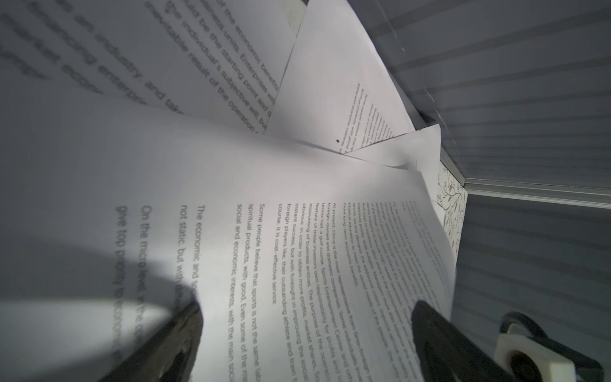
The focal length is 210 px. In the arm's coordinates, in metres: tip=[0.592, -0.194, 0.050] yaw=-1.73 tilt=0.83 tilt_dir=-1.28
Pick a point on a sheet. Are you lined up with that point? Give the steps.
Sheet: pixel (194, 57)
Going straight down, the gripper lands at: (263, 286)
Gap right in the image ≈ -0.028 m
Gap up in the image ≈ 0.100 m
Image right, in the arm's axes = (cos(yaw), sin(yaw)) = (cos(-1.73), sin(-1.73)) = (-0.159, -0.987)
Image up, in the arm's axes = (-sin(yaw), cos(yaw)) = (0.987, -0.159)
Move = gap right · image right + gap up · image up = -0.028 · (-0.159, -0.987) + 0.100 · (0.987, -0.159) = (0.103, 0.012) m
Target = tip + move = (0.592, -0.194) + (0.103, 0.012) = (0.695, -0.182) m
Distance to move = √(0.103² + 0.012²) = 0.104 m
Lined up (within 0.02 m)? 0.104 ≥ 0.02, so no
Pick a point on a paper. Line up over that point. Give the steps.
Paper: pixel (338, 109)
Going straight down, the gripper lands at: (263, 286)
Gap right in the image ≈ 0.065 m
Gap up in the image ≈ 0.095 m
Image right, in the arm's axes = (cos(yaw), sin(yaw)) = (cos(-1.73), sin(-1.73)) = (-0.159, -0.987)
Image up, in the arm's axes = (-sin(yaw), cos(yaw)) = (0.987, -0.159)
Move = gap right · image right + gap up · image up = 0.065 · (-0.159, -0.987) + 0.095 · (0.987, -0.159) = (0.083, -0.079) m
Target = tip + move = (0.592, -0.194) + (0.083, -0.079) = (0.675, -0.273) m
Distance to move = √(0.083² + (-0.079)²) = 0.115 m
Already lined up (within 0.02 m)? 0.115 ≥ 0.02, so no
